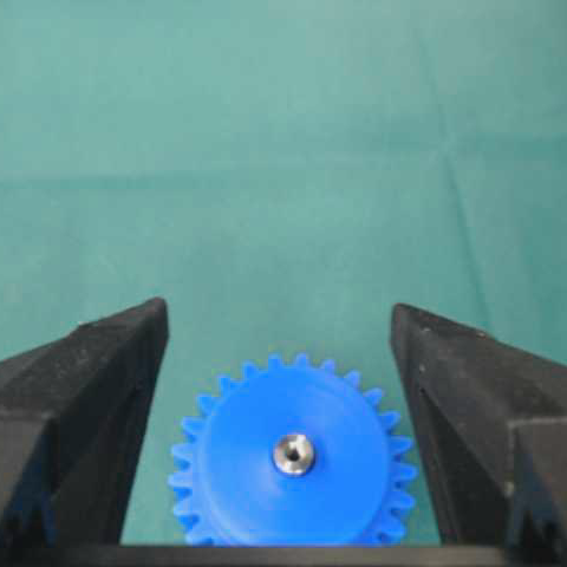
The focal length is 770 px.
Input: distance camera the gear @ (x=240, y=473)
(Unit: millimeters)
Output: It's roughly 231 mm from the lens.
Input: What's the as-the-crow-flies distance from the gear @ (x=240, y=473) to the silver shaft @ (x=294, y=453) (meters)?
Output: About 0.017 m.
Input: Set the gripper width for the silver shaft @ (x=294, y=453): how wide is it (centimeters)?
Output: Looks like 1.2 cm.
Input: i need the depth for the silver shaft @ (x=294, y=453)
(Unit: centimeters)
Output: Around 23.2 cm.
